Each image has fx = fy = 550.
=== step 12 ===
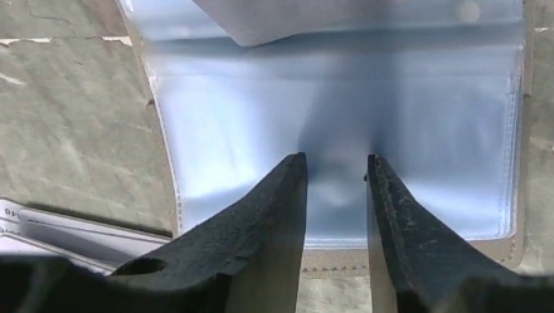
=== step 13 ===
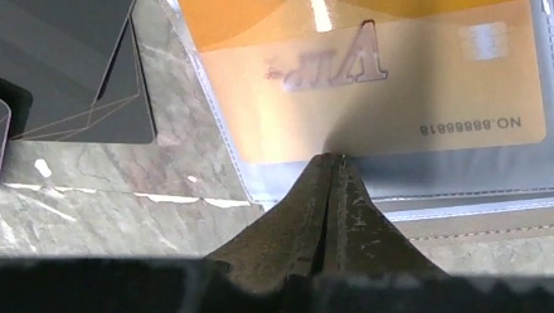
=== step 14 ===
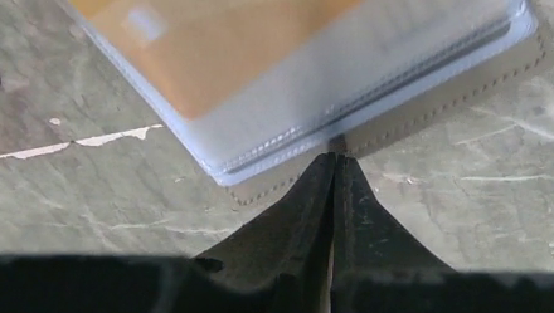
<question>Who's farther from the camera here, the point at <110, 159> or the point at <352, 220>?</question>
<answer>the point at <110, 159></answer>
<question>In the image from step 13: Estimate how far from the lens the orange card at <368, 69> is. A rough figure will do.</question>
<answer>~13 centimetres</answer>
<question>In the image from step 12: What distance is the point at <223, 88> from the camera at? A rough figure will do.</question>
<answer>~15 centimetres</answer>
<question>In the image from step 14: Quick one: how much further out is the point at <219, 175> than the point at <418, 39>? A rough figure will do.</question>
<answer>~3 centimetres</answer>
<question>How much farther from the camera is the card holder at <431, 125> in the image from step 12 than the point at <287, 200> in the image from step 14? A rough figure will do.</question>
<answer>3 centimetres</answer>
